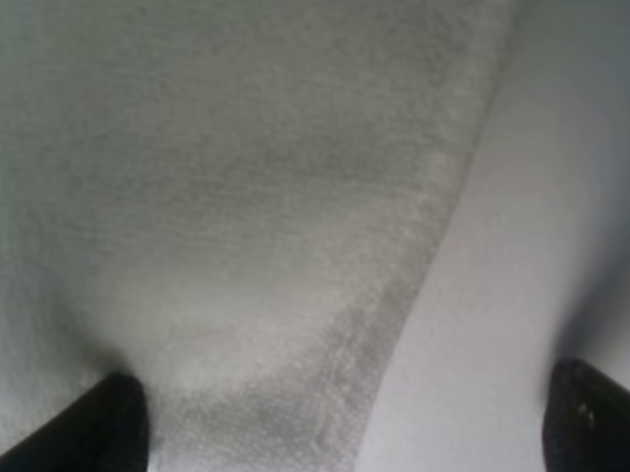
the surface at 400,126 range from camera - 4 in.
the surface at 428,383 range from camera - 5 in.
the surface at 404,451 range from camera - 5 in.
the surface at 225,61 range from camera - 3 in.
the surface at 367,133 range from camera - 4 in.
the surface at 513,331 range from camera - 4 in.
